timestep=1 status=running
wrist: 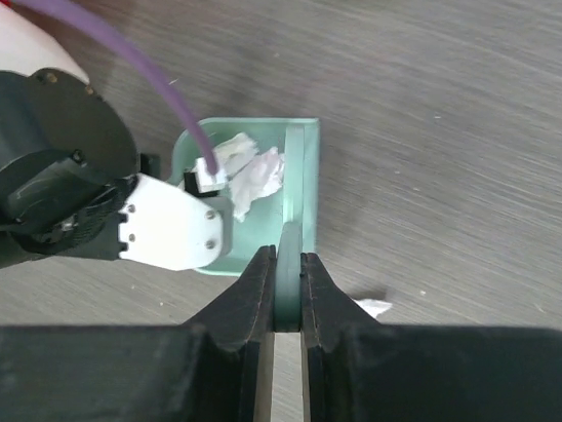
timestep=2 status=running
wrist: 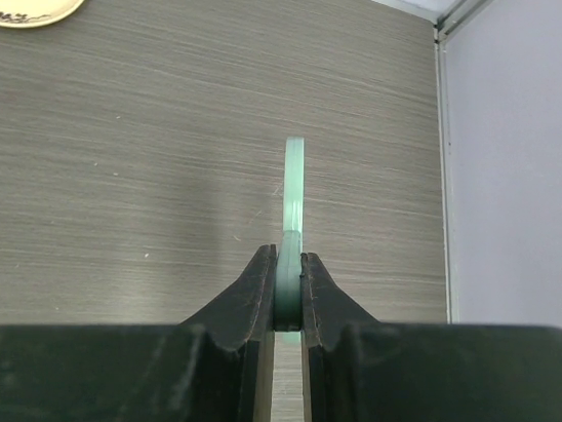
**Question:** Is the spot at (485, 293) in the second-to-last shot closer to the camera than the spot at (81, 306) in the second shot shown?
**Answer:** Yep

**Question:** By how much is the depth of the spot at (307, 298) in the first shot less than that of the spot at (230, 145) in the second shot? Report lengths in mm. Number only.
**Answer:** 371

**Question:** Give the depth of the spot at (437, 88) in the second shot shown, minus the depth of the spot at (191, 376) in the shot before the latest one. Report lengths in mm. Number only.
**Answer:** 551

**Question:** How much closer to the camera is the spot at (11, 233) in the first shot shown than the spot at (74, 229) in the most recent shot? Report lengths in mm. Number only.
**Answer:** 196

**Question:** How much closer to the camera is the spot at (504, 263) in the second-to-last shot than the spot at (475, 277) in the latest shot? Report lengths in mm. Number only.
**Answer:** 197

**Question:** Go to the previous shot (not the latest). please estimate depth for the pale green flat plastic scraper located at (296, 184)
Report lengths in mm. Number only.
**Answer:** 126

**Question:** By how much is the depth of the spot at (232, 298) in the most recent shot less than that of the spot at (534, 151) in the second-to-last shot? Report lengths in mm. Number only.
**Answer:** 225

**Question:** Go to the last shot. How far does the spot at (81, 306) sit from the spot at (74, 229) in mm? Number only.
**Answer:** 75

